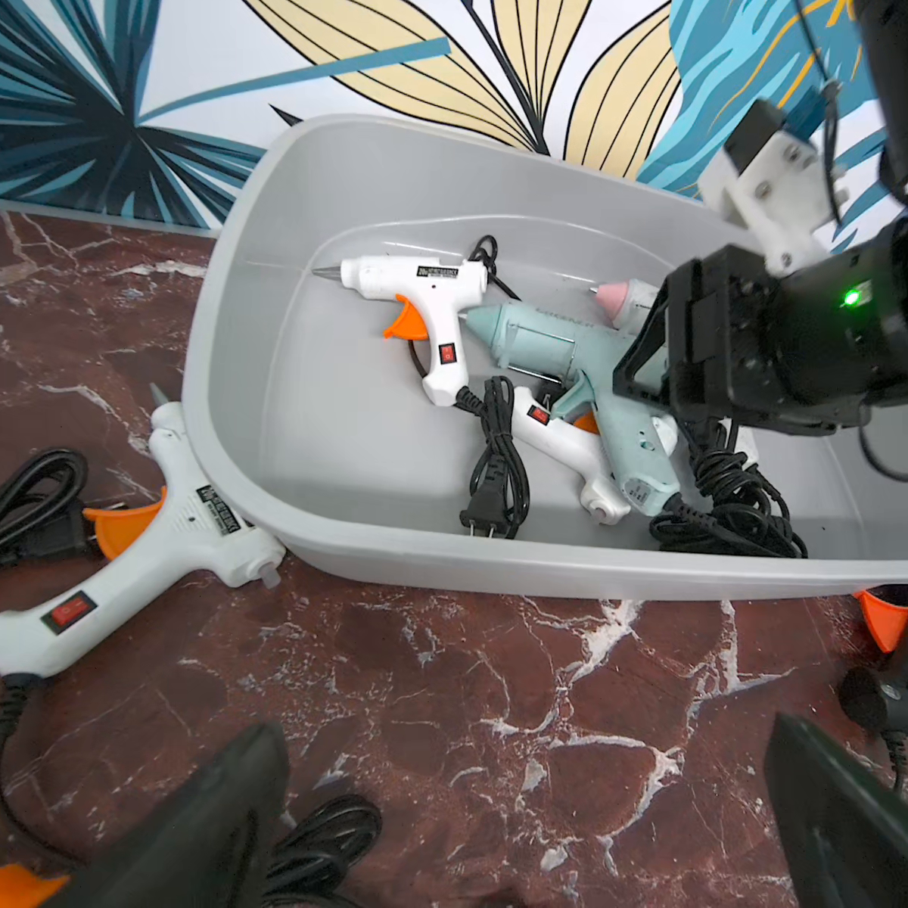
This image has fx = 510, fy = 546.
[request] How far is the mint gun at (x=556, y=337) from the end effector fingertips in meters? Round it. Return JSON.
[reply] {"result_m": 0.29}
